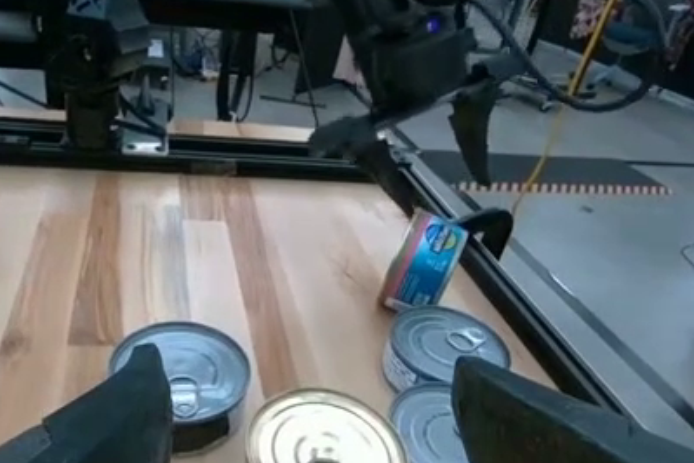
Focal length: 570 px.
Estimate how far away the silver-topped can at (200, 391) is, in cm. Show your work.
Physical size ≈ 8.9 cm
Edge pixels: (148, 326), (233, 432)
Apparent size = √((233 − 148)² + (432 − 326)²) = 136 px
Depth = focal length × physical size ÷ apparent size = 570 × 8.9 ÷ 136 = 37.3 cm
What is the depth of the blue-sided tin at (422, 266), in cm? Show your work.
Physical size ≈ 4.3 cm
Edge pixels: (397, 255), (448, 278)
Apparent size = √((448 − 397)² + (278 − 255)²) = 56 px
Depth = focal length × physical size ÷ apparent size = 570 × 4.3 ÷ 56 = 43.8 cm
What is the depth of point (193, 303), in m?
0.450
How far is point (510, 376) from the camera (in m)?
0.092
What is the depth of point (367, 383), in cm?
40.1
